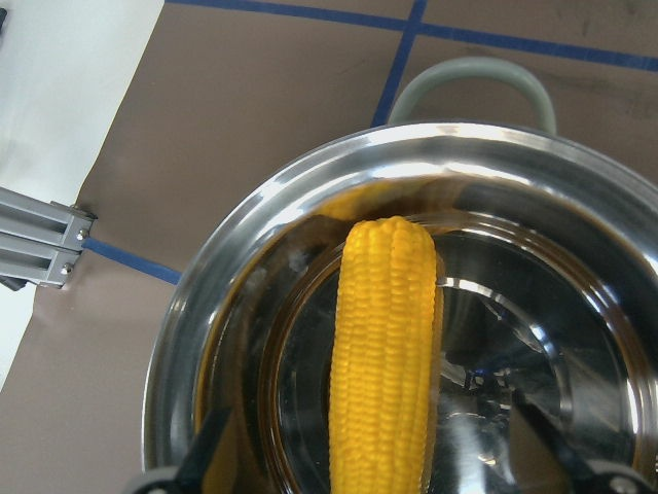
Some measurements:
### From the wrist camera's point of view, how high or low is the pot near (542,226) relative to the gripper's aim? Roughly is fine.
6 centimetres up

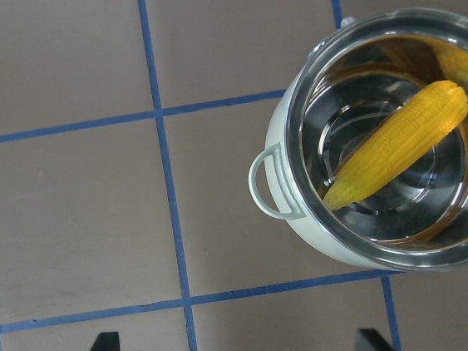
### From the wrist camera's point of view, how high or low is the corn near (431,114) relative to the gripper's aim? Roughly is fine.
12 centimetres up

